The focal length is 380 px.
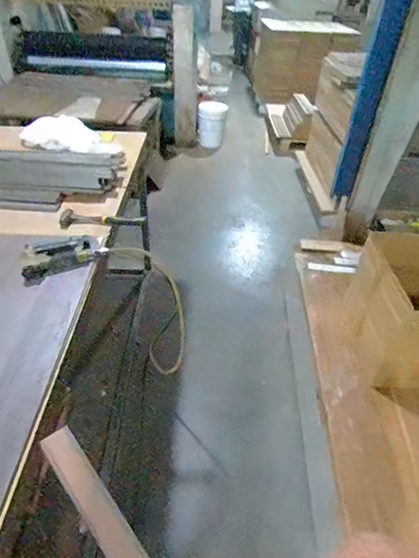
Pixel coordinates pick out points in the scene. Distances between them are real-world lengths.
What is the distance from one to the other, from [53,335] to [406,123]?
1846 mm

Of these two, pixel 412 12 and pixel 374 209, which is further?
pixel 374 209

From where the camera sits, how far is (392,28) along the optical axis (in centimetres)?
158.7

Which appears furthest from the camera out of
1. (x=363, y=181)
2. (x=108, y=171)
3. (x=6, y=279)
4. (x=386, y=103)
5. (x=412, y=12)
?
(x=363, y=181)

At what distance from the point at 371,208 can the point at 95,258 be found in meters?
1.62

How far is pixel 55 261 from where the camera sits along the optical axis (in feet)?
3.50

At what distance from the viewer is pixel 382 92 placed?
1.76m

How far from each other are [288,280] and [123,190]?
1.21 metres

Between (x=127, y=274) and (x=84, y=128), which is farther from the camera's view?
(x=127, y=274)

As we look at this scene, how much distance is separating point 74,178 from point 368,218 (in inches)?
62.43

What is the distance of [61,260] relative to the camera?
3.517ft

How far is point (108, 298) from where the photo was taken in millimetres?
2155

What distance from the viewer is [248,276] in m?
2.44

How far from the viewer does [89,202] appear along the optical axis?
1.37m

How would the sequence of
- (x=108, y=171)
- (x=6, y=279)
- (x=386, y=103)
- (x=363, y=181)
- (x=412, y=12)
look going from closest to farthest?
(x=6, y=279), (x=108, y=171), (x=412, y=12), (x=386, y=103), (x=363, y=181)

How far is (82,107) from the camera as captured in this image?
2543 mm

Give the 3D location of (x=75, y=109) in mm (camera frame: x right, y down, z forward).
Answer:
(-878, -1113, 2506)

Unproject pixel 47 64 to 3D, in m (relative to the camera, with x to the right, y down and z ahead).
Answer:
(-1.013, -1.339, 2.385)

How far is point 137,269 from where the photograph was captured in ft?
7.30

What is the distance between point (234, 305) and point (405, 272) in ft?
3.28

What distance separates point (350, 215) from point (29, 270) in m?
1.71

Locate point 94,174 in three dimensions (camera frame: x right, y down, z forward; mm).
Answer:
(-401, -366, 1334)

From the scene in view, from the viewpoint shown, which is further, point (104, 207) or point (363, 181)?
point (363, 181)
